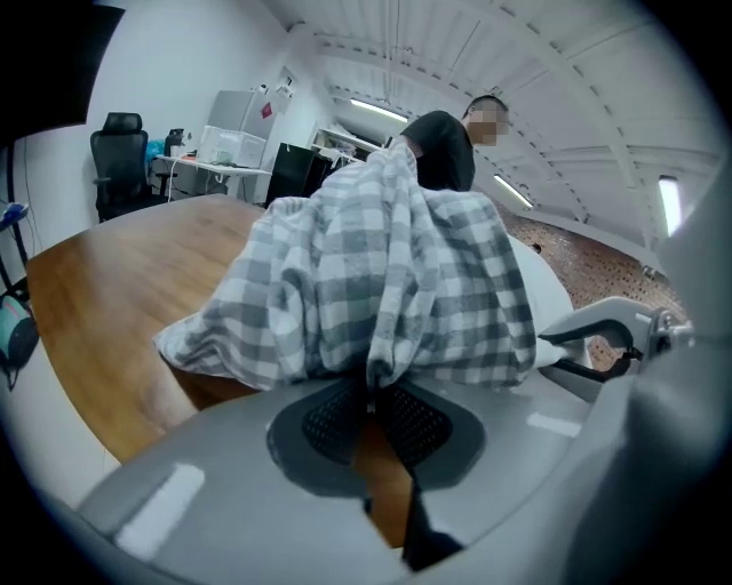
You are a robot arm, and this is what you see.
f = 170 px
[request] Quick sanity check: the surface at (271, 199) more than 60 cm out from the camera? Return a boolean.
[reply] True
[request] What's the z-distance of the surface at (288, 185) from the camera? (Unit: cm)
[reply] 125
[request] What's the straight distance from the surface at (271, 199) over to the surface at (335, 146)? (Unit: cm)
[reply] 308
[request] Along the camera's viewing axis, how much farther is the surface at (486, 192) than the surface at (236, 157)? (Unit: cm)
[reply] 272
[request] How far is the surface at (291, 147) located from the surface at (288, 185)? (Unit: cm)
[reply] 32
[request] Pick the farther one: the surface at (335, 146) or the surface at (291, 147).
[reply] surface at (335, 146)
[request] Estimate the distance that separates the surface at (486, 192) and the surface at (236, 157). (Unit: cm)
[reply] 492
